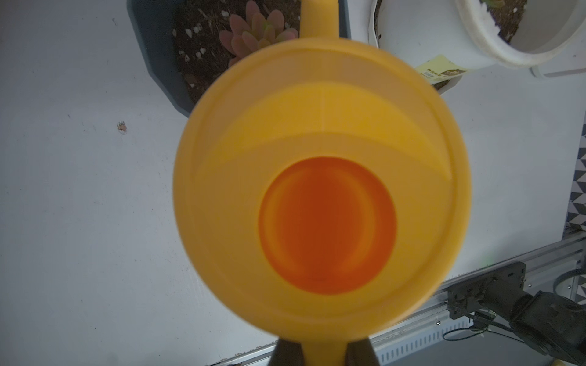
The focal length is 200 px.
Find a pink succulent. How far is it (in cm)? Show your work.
Position in the image: (257, 32)
Edges: (220, 41), (283, 14)
Span in pixels = sqrt((283 - 220)^2 + (41 - 14)^2) = 69 px
True span: about 5.8 cm
Depth = focal length * true span / span in pixels = 200 * 5.8 / 69 = 16.8 cm
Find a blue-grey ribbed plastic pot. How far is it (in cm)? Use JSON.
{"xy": [151, 14], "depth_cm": 14.7}
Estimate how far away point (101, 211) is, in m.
0.25
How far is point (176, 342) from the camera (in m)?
0.30
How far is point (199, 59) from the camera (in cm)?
17.4
